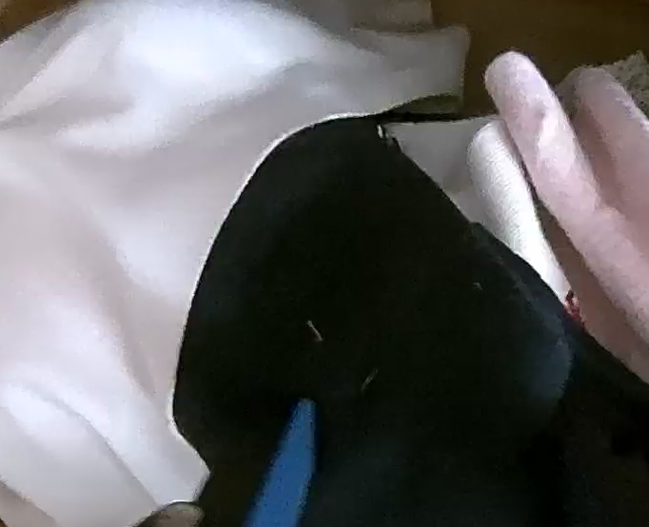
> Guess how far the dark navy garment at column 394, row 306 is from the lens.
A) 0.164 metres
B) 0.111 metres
B
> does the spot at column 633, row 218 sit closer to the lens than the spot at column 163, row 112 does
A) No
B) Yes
B
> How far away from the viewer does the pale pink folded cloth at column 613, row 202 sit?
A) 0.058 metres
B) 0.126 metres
B
